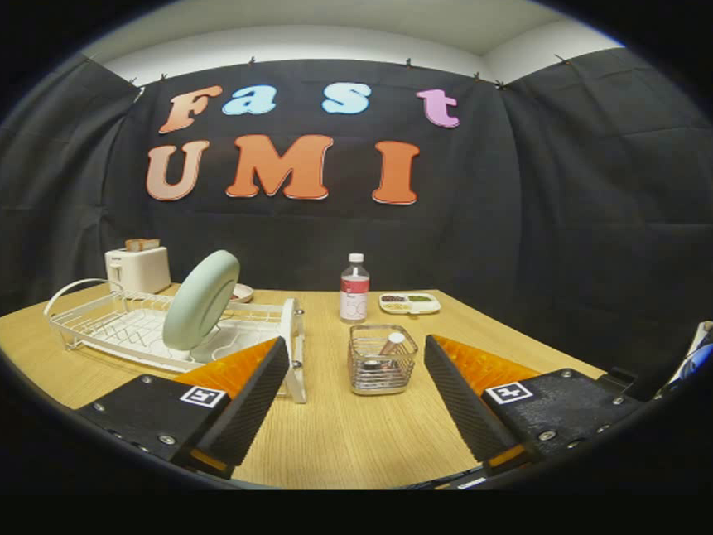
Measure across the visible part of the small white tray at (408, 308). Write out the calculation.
Physical size ≈ 16.5 cm
Edge pixels: (378, 303), (439, 303)
Size in pixels = 439 − 378 = 61 px
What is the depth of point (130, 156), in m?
0.797
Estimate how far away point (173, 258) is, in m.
0.870
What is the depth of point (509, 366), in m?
0.093
